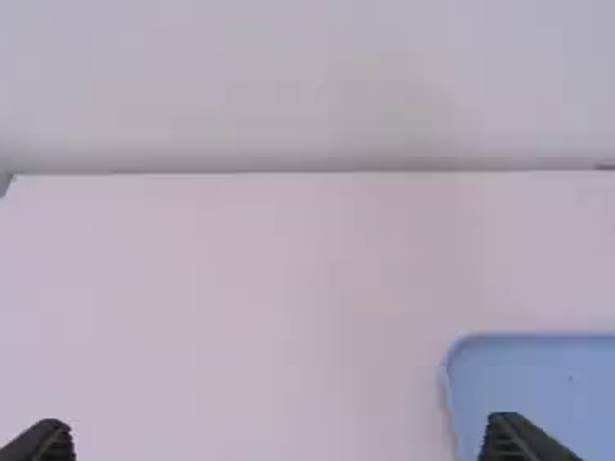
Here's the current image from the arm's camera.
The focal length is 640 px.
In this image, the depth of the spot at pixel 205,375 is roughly 16 in.
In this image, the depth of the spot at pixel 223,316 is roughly 18 in.
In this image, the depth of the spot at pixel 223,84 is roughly 21 in.
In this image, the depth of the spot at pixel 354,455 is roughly 15 in.
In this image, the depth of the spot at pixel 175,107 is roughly 21 in.
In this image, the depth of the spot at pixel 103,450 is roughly 15 in.
